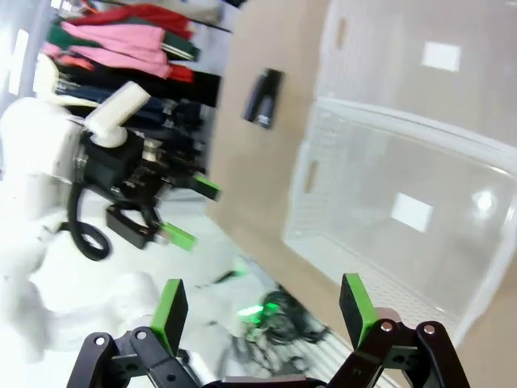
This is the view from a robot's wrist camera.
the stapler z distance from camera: 54.9 cm
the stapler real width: 5.2 cm
